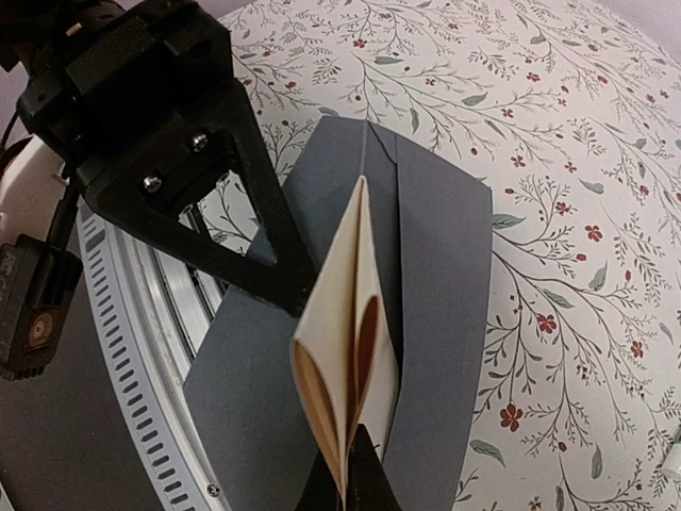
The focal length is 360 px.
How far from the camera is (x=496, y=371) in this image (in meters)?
0.23

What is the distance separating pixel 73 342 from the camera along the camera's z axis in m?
0.27

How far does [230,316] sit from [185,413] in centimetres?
17.6

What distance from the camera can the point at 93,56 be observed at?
2.98 inches

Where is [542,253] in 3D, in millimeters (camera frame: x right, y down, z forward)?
(158, 0, 258)

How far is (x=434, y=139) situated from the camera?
313 millimetres

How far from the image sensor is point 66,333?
0.909ft

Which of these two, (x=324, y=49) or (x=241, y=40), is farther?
(x=241, y=40)

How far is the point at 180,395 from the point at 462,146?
1.037 ft

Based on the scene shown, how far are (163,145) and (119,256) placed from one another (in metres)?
0.26

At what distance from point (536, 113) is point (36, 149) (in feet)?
1.29

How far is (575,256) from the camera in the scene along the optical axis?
0.25 metres

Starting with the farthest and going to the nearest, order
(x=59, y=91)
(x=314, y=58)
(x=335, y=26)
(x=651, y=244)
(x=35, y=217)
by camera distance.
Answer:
(x=335, y=26) → (x=314, y=58) → (x=651, y=244) → (x=35, y=217) → (x=59, y=91)

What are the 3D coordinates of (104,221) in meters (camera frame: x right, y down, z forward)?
(-0.247, -0.033, 0.323)

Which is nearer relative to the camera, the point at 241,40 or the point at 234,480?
the point at 234,480

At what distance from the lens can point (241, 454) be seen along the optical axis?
4.19 inches

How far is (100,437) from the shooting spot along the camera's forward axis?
0.770 ft
